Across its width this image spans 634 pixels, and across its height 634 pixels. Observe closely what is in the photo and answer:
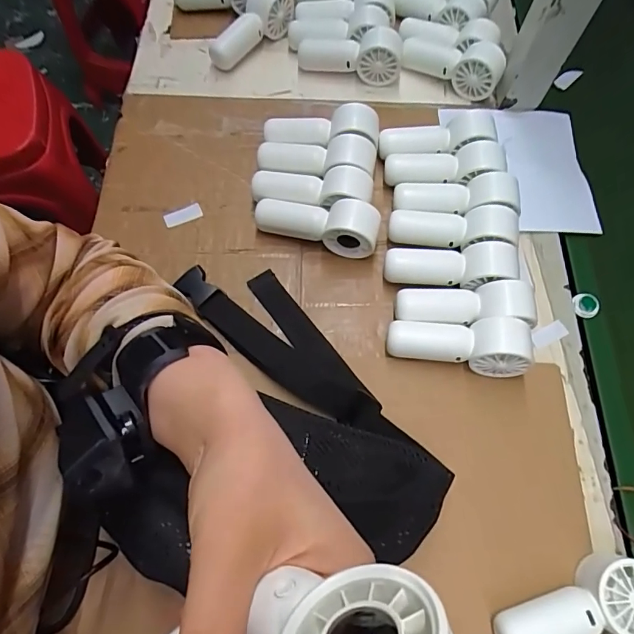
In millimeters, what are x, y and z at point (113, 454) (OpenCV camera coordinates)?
(-98, 66, 215)

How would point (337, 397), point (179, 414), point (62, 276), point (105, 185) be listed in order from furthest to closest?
point (105, 185) → point (337, 397) → point (62, 276) → point (179, 414)

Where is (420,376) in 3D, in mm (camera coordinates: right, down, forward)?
(86, 49, 364)

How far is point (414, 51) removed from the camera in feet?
1.59

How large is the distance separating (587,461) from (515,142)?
31.9cm

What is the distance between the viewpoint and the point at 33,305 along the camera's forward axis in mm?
277

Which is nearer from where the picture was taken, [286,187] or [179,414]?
[179,414]

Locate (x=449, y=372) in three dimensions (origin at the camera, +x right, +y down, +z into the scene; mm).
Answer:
(109, 45, 362)

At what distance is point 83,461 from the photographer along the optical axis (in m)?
0.21

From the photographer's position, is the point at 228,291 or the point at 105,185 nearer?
the point at 228,291

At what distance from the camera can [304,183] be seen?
407 millimetres

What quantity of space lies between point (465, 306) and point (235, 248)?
21.1 cm

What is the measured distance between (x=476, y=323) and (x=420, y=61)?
31.4 centimetres

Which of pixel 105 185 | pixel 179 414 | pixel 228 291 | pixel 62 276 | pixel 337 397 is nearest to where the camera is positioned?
pixel 179 414

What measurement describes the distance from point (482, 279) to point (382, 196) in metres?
0.14

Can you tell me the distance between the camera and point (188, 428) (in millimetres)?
205

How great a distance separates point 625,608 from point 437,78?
0.50 metres

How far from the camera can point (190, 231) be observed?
0.42 m

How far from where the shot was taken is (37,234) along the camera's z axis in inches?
11.00

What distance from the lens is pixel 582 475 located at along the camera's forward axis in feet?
1.12

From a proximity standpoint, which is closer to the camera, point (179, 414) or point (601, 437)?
point (179, 414)

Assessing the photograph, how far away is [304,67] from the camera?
492 mm

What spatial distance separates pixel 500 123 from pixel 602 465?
0.34m
